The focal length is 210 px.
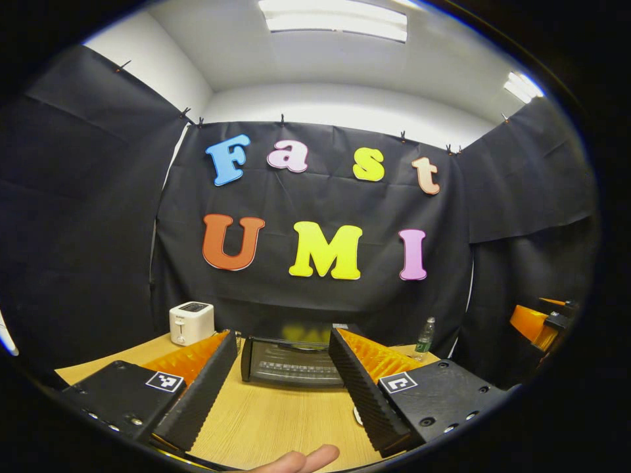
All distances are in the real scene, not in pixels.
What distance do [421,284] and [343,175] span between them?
0.819 meters

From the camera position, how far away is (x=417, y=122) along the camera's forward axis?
4.588ft

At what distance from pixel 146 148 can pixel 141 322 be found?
3.569ft

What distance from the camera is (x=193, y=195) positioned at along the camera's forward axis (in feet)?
3.307

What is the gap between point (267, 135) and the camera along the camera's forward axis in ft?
3.834

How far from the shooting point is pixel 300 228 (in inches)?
41.59

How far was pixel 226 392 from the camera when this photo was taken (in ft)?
1.252

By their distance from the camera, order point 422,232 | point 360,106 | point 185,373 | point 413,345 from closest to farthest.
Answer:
point 185,373, point 413,345, point 422,232, point 360,106

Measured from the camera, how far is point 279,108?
1.642m

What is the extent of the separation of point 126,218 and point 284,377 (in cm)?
103.0

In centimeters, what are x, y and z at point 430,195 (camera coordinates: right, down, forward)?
(70.6, -28.1, 111.9)

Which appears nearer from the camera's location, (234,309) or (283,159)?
(234,309)

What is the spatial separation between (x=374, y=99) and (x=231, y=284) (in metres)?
2.245

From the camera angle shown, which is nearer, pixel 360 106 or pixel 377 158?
pixel 377 158

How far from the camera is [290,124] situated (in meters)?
1.199

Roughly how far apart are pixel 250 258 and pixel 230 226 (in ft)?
0.710

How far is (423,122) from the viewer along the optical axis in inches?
54.86

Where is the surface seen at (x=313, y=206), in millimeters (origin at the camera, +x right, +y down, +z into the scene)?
(-7, -180, 1102)

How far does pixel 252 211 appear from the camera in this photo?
105.3 cm

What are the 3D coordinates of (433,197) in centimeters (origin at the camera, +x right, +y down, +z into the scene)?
(72.4, -26.7, 111.0)

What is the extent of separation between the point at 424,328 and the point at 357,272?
1.526 feet

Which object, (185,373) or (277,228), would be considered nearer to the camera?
(185,373)

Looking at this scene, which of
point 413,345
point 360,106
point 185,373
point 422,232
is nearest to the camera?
point 185,373
